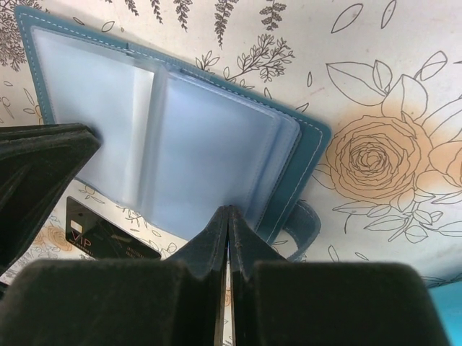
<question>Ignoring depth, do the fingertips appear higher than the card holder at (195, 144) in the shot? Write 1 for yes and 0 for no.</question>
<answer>0</answer>
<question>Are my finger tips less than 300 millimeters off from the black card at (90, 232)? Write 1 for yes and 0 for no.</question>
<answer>1</answer>
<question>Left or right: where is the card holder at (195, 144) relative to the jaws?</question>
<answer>left</answer>
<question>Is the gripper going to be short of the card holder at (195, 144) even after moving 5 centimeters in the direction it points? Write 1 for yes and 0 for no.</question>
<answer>0</answer>
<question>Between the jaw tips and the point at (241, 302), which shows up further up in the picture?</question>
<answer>the jaw tips</answer>
